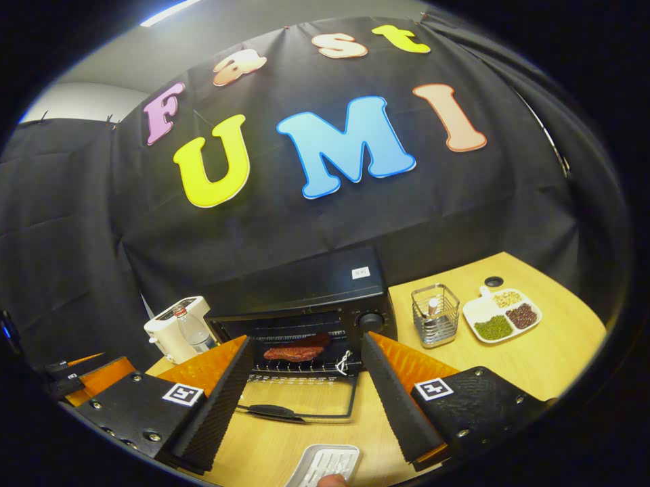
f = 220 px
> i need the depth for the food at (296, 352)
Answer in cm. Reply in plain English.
The food at (296, 352) is at a depth of 34.0 cm.
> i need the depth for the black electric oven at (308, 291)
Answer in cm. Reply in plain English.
The black electric oven at (308, 291) is at a depth of 35.8 cm.
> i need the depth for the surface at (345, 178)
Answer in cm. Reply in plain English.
The surface at (345, 178) is at a depth of 58.5 cm.
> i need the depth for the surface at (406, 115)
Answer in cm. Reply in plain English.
The surface at (406, 115) is at a depth of 50.9 cm.
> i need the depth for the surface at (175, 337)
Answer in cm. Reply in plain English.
The surface at (175, 337) is at a depth of 42.7 cm.
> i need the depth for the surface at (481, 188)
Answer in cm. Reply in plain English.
The surface at (481, 188) is at a depth of 51.6 cm.
